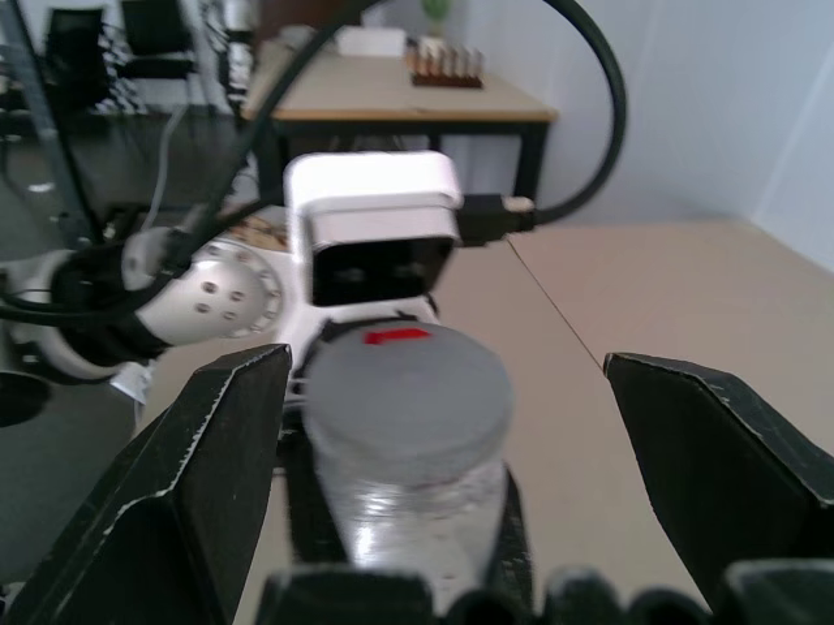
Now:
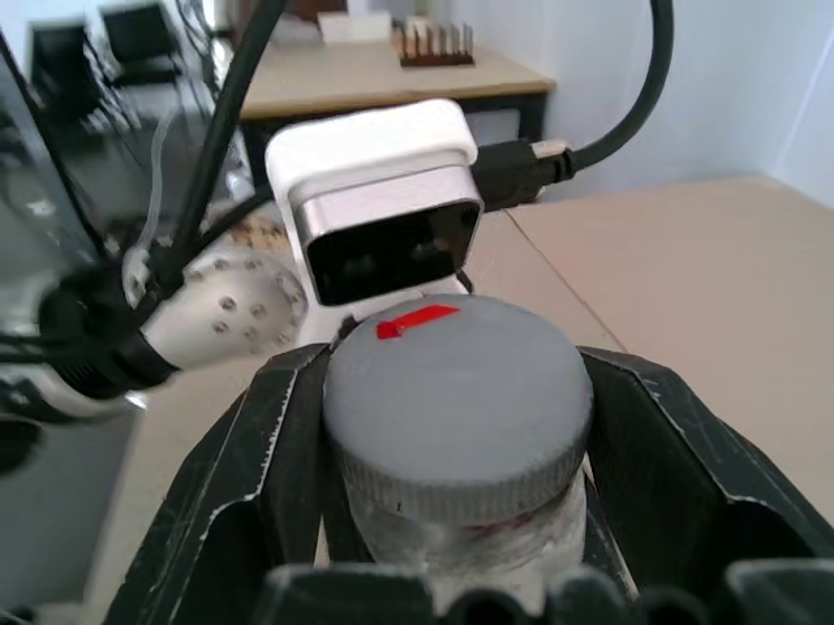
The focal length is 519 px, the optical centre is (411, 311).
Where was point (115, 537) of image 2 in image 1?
hidden
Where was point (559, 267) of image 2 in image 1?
[544, 290]
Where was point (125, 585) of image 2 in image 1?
on the gripper
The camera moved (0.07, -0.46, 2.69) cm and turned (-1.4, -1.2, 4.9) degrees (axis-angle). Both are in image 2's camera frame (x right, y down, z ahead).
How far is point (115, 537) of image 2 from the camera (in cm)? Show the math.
Match in image 1: hidden, so can't triangulate
Estimated depth ≈ 30.5 cm
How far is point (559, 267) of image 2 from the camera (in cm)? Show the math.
Match in image 1: (544, 290)
Lens distortion: small
Corrected for the turn = (544, 290) rotated by (1.4, 1.2, -4.9) degrees = (553, 265)
Disparity in x = 553 - 559 = -6 px, too small to triangulate
Estimated depth ≈ 54.0 cm
